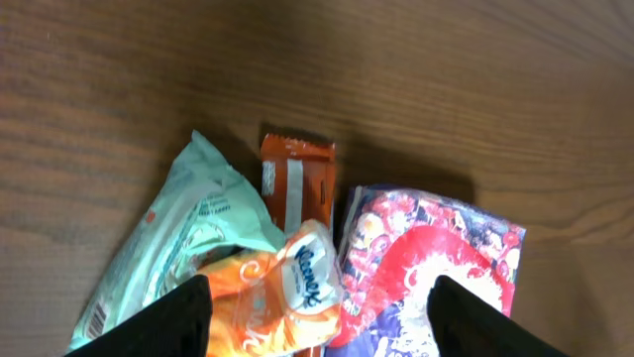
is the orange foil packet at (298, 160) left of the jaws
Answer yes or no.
yes
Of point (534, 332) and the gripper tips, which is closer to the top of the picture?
the gripper tips
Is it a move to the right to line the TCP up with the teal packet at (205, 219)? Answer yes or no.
no
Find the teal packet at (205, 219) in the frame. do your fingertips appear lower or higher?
lower
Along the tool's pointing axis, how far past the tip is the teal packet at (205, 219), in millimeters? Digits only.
51
